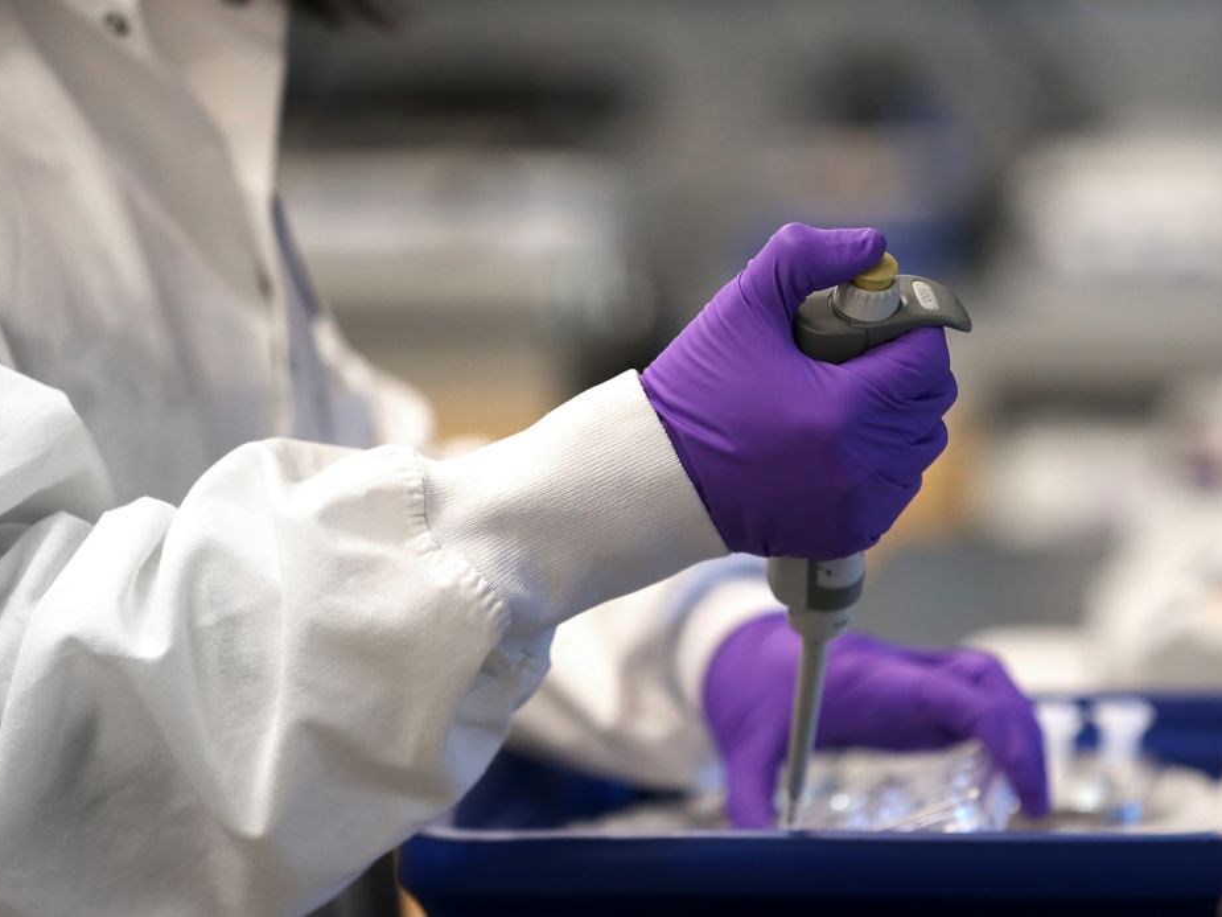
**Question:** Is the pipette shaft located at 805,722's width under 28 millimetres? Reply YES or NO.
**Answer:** YES

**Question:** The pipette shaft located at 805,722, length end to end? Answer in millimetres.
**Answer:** Roughly 89 millimetres.

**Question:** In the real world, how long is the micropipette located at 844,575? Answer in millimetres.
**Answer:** Maybe 249 millimetres.

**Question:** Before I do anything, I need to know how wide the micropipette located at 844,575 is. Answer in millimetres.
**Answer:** It's about 38 millimetres across.

